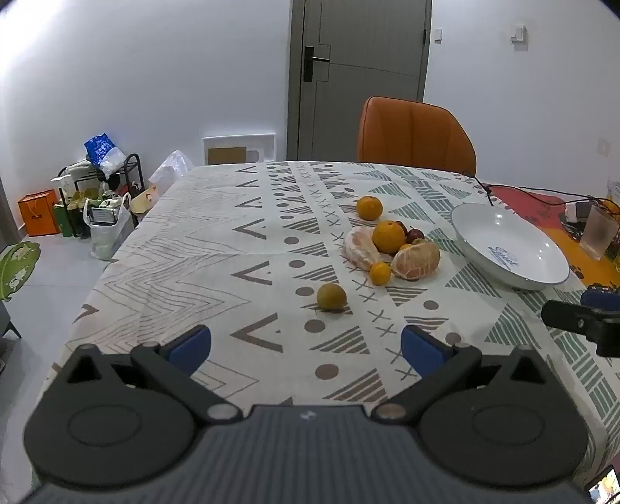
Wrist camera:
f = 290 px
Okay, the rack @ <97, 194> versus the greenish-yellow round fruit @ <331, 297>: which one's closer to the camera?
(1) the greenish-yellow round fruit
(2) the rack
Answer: 1
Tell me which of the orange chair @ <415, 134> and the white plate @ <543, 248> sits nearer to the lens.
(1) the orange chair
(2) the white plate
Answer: 2
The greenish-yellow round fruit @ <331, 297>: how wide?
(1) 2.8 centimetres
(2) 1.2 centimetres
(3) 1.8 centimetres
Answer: 1
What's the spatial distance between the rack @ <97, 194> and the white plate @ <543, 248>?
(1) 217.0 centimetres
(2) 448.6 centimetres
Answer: 1
